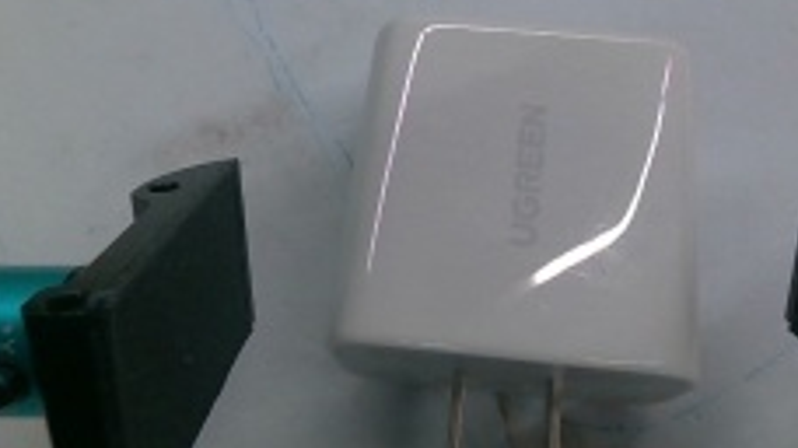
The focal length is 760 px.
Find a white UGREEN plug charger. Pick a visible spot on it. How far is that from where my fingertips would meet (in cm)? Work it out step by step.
Where the fingertips would meet: pixel (520, 249), depth ~ 11.4 cm
White UGREEN plug charger: pixel (519, 271), depth ~ 9.4 cm
Forward = object depth - fingertip depth = 9.4 - 11.4 = -2.0 cm
Right of the fingertips ~ -0.2 cm
Down from the fingertips ~ 0.1 cm
Distance = sqrt(forward**2 + right**2 + down**2) = sqrt((-2.0)**2 + (-0.2)**2 + 0.1**2) = 2.0 cm
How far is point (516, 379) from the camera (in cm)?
9.8
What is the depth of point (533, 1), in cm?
14.3
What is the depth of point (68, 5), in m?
0.143
